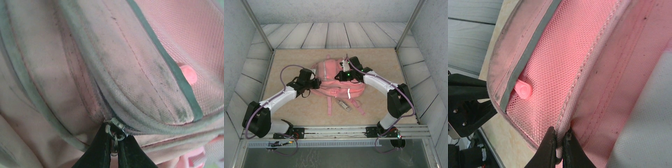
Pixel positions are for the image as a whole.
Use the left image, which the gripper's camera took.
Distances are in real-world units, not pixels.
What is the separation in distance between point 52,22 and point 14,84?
0.085 metres

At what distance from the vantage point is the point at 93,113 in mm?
142

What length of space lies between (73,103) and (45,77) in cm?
4.1

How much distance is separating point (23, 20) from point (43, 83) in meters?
0.082

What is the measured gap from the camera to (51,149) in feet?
0.482

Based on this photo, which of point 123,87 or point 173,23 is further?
point 173,23

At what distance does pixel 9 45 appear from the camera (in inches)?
5.85

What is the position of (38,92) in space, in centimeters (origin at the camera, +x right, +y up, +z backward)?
(-7.7, -0.9, -14.6)

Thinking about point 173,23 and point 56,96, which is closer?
point 56,96

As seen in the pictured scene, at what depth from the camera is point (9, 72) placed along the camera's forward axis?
147 millimetres

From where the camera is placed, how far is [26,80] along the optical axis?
0.146m

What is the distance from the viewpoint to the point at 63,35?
0.162 meters

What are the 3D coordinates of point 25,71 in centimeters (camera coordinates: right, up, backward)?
(-9.2, 1.3, -14.6)

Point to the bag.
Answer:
(140,70)

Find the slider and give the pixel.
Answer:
[116, 126]

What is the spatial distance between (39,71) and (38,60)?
0.51 inches

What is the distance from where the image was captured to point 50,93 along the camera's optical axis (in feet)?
0.482

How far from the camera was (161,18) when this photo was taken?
198mm
